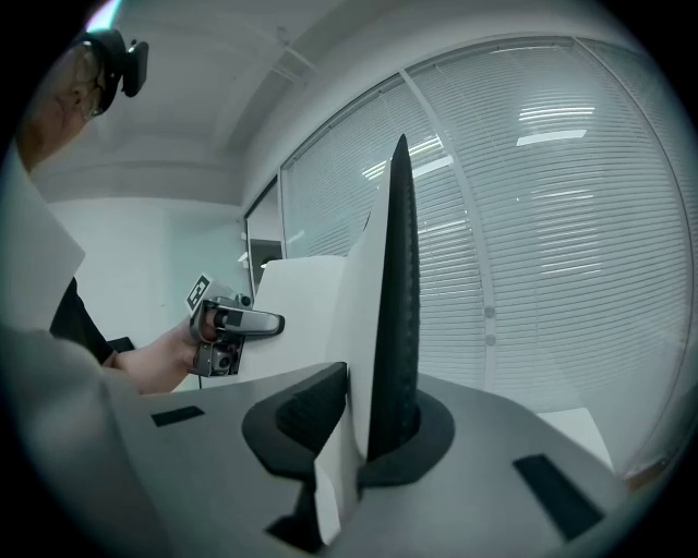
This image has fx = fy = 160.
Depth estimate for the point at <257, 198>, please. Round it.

The camera sees the point at <257, 198> at a depth of 1.6 m.

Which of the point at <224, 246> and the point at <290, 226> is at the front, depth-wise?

In the depth comparison of the point at <224, 246> and the point at <290, 226>, the closer one is the point at <290, 226>.

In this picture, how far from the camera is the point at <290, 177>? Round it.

The point at <290, 177> sits 1.2 m from the camera.

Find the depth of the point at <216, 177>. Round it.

The distance from the camera to the point at <216, 177> is 1.6 m.

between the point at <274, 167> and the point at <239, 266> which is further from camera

Measured from the camera, the farther of the point at <274, 167> and the point at <239, 266> is the point at <239, 266>.

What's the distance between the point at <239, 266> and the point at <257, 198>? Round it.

The estimated distance from the point at <257, 198> to the point at <239, 266> is 0.8 m.

